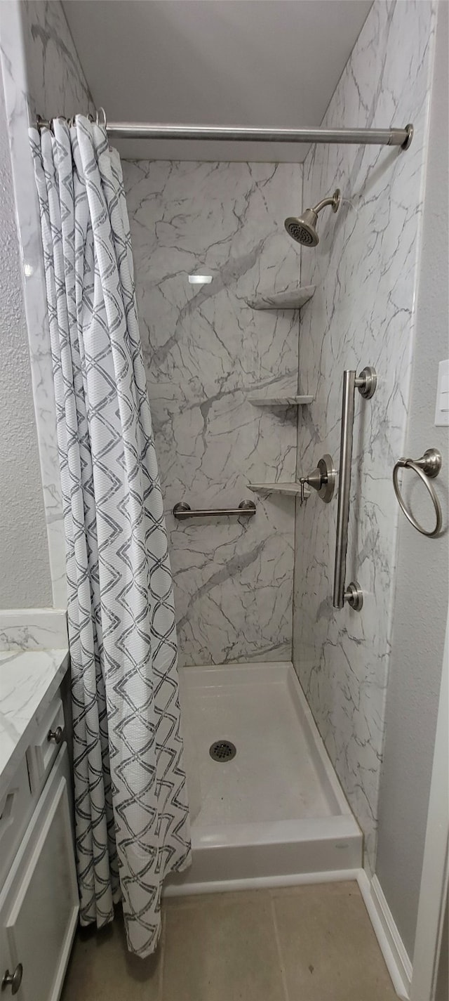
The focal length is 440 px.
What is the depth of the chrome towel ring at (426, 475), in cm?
87.0
